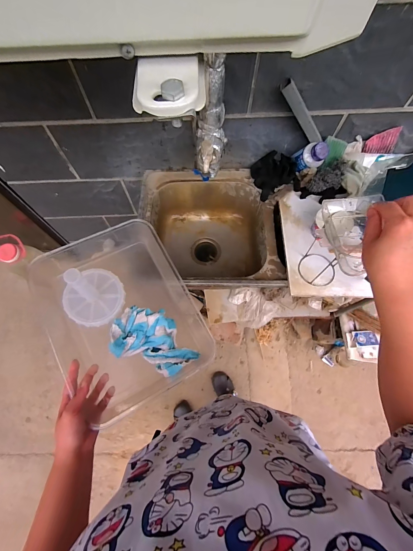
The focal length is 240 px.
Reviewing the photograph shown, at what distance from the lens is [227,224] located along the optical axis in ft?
2.964

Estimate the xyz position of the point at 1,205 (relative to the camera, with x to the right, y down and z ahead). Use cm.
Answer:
(-108.8, -37.0, 125.5)

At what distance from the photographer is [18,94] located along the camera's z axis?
585 mm

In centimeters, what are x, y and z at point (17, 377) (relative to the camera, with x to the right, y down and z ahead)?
(-96.4, 52.1, 119.3)

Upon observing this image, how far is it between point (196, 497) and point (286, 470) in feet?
0.290

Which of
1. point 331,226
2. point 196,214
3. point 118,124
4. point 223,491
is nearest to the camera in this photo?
point 223,491

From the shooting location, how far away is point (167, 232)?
0.876m

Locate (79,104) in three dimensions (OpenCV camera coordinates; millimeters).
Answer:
(-310, -415, 586)

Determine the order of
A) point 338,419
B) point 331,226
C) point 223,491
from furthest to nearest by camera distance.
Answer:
point 338,419, point 331,226, point 223,491

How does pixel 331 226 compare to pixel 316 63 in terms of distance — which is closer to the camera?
pixel 331 226

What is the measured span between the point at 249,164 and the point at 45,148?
60.6cm

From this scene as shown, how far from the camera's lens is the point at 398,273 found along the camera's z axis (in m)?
0.312

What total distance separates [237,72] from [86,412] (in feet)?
2.423

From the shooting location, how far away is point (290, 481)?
21.7 centimetres

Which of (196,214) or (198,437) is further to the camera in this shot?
(196,214)

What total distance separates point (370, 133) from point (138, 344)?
81.8 centimetres

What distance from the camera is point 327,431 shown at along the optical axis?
3.585ft

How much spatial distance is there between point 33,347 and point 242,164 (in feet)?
4.412

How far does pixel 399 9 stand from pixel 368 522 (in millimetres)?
766

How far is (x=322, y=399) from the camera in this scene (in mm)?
1146

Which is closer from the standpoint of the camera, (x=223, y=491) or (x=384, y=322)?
(x=223, y=491)

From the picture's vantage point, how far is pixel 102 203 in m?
0.932

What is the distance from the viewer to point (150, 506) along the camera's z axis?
23.1 centimetres
